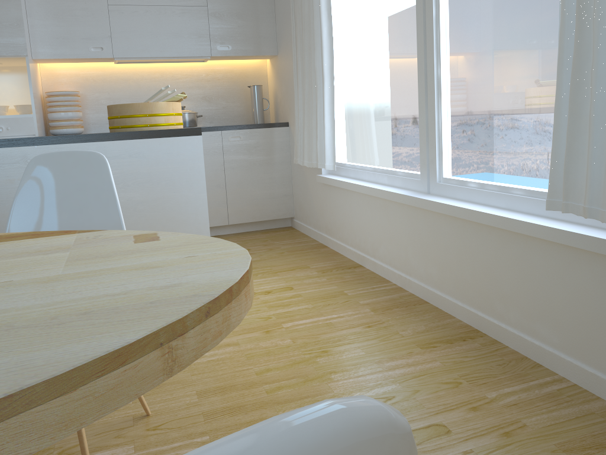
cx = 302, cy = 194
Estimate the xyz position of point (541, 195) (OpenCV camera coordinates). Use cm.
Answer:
(91, 0, 199)

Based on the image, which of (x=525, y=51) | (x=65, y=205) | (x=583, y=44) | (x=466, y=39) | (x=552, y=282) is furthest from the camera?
(x=466, y=39)

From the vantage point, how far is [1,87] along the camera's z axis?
14.3 ft

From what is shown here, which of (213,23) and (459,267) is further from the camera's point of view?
(213,23)

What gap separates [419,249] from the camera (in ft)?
8.95

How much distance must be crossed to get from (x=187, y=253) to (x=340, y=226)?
281 cm

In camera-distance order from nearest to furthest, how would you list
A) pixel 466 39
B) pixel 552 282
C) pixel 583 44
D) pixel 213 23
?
pixel 583 44
pixel 552 282
pixel 466 39
pixel 213 23

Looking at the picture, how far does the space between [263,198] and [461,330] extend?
2.60 m

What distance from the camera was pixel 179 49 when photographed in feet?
14.6

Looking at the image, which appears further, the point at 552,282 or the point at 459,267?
the point at 459,267

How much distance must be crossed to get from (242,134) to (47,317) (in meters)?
3.90

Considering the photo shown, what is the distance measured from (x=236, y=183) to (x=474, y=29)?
2.67m

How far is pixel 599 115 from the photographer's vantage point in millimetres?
1492

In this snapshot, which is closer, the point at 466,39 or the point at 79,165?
the point at 79,165

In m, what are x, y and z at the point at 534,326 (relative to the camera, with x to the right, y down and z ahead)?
(0.88, 0.50, 1.99)

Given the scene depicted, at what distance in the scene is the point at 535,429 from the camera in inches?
61.8

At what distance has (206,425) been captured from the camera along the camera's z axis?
1.69m

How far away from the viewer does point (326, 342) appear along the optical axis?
2.27 m

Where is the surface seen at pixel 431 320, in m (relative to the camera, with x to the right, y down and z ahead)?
(0.60, 0.59, 2.44)

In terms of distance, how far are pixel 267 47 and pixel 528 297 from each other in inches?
133

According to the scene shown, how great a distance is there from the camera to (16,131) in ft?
12.9

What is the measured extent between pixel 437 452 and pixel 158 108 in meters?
1.96

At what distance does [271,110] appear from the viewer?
16.7 feet
